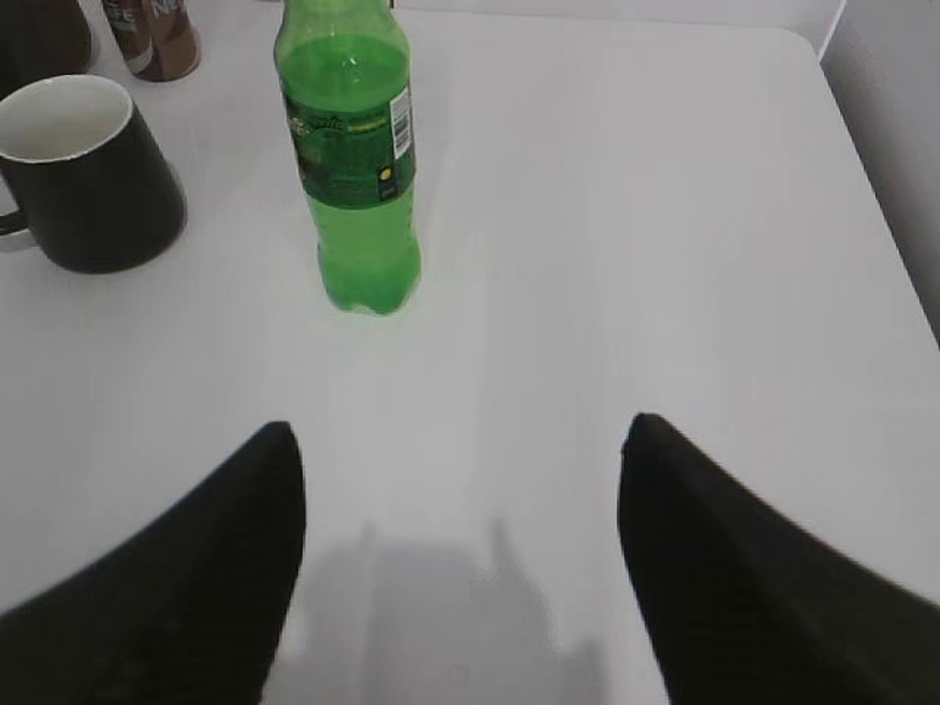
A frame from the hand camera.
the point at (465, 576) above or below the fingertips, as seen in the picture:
below
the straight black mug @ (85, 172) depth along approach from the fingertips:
28 cm
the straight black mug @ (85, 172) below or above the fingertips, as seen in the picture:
above
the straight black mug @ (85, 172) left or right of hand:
left
